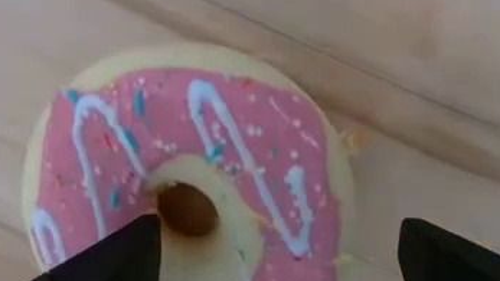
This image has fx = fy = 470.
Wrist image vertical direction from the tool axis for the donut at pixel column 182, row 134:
up
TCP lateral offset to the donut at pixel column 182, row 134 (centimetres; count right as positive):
-2.3
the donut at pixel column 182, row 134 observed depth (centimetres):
9.9
